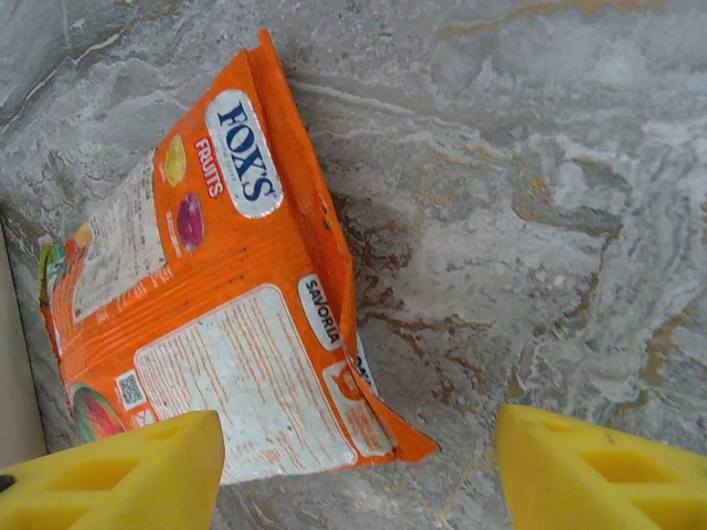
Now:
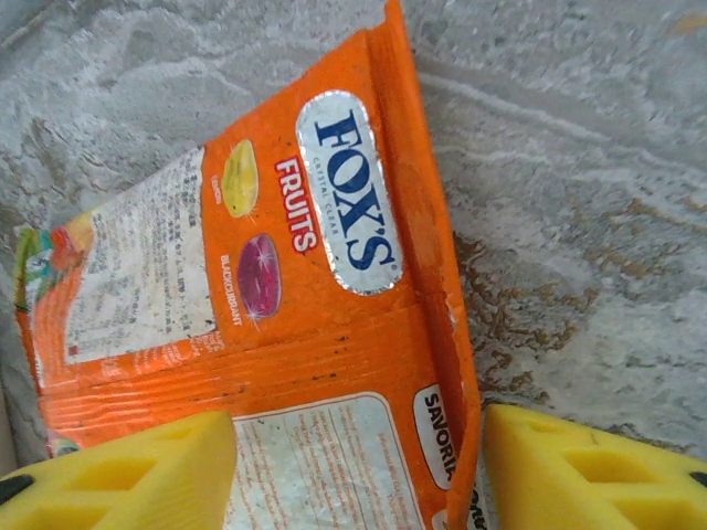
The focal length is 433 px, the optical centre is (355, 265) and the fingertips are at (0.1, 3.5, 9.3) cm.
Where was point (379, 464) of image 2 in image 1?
[280, 335]
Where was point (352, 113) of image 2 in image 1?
[241, 102]
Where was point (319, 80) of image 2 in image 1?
[219, 85]
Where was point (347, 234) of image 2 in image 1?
[241, 179]
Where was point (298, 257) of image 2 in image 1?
[212, 201]
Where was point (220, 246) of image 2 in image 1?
[165, 207]
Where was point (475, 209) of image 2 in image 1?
[343, 173]
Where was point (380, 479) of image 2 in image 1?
[282, 347]
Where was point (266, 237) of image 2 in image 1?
[193, 194]
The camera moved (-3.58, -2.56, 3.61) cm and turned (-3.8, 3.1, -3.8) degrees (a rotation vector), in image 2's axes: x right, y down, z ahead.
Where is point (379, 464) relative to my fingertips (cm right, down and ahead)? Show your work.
In image 1: (280, 335)
Lens distortion: small
Without the rotation = (280, 335) rotated by (3.8, -3.1, 3.8) degrees = (253, 301)
Parallax in y = 301 − 464 = -163 px
Pixels from centre = 301 − 265 = 36 px
Depth = (focal length × move down − pixels from centre × move ahead) / parallax = (433 × (-2.56) − 36 × 3.61) / (-163) = (-1108.48 − 129.96) / (-163) = -1238.44 / (-163) = 7.6 cm
Right of the camera = (x − centre x) × depth / focal length = (379 − 355) × 7.6 / 433 = 0.4 cm
Down from the camera = (y − centre y) × depth / focal length = (464 − 265) × 7.6 / 433 = 3.5 cm
From the fingertips = (right, down, depth) − fingertips = (0.4, 3.5, 7.6) − (0.1, 3.5, 9.3) = (0.3, 0.0, -1.7) cm
Between the fingers? yes
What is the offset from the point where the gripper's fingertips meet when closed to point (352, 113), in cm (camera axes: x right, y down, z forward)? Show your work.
In image 1: (241, 102)
Lens distortion: small
Without the rotation = (241, 102) rotated by (3.8, -3.1, 3.8) degrees = (224, 57)
Parallax in x = 224 − 352 = -128 px
Pixels from centre = 224 − 355 = -131 px
Depth = (focal length × move right − pixels from centre × move ahead) / parallax = (433 × (-3.58) − (-131) × 3.61) / (-128) = (-1550.14 − (-472.91)) / (-128) = -1077.23 / (-128) = 8.4 cm
Right of the camera = (x − centre x) × depth / focal length = (352 − 355) × 8.4 / 433 = -0.1 cm
Down from the camera = (y − centre y) × depth / focal length = (113 − 265) × 8.4 / 433 = -2.9 cm
From the fingertips = (right, down, depth) − fingertips = (-0.1, -2.9, 8.4) − (0.1, 3.5, 9.3) = (-0.2, -6.4, -0.9) cm
Between the fingers? no
